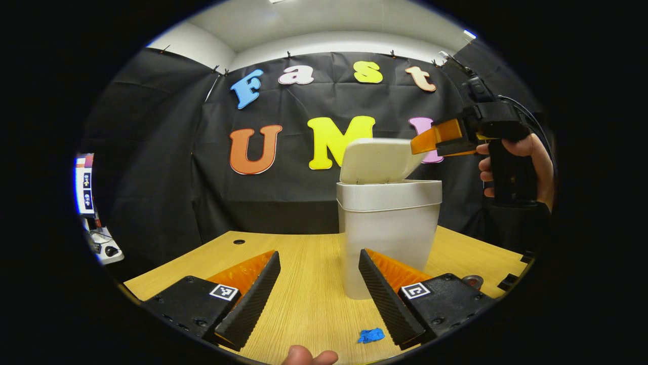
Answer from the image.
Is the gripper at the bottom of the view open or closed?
The gripper is open.

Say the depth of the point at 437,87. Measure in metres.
0.663m

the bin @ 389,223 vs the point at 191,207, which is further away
the point at 191,207

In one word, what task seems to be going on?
Tidying

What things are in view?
A white lidded bin, a small blue item, a wooden table, colourful letters on a black curtain, grippers and a person's hands are in view.

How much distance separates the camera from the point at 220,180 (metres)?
0.715m

